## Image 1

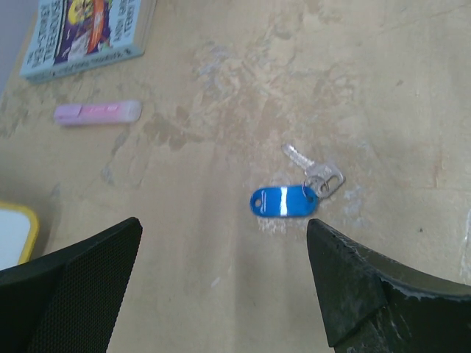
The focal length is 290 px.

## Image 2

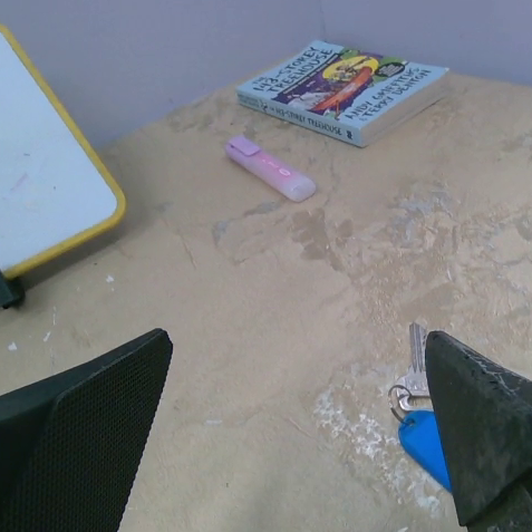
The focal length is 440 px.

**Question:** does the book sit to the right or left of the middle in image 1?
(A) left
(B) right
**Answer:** (A)

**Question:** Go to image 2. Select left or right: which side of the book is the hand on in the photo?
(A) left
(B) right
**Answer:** (A)

